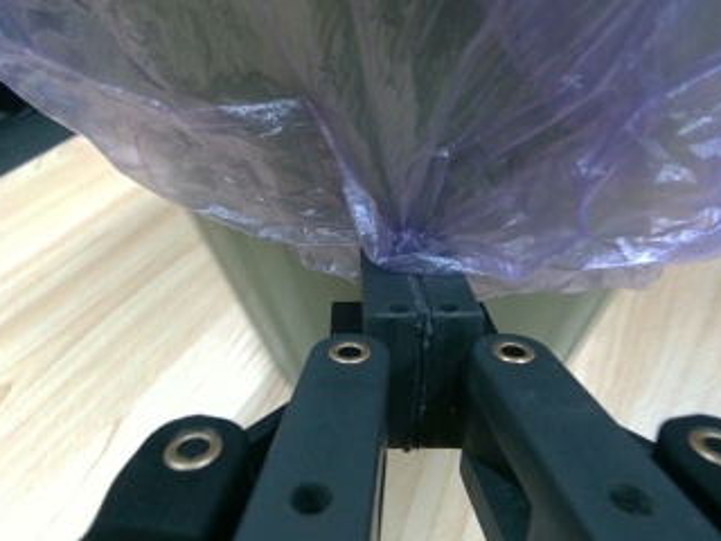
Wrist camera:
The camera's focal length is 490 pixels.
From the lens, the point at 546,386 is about 2.7 inches away.
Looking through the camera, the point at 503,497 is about 2.8 inches away.
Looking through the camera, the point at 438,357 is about 3.4 inches away.
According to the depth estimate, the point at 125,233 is 11.9 inches from the camera.
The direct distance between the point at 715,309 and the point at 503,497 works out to 8.5 inches.
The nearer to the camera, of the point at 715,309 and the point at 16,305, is the point at 715,309.
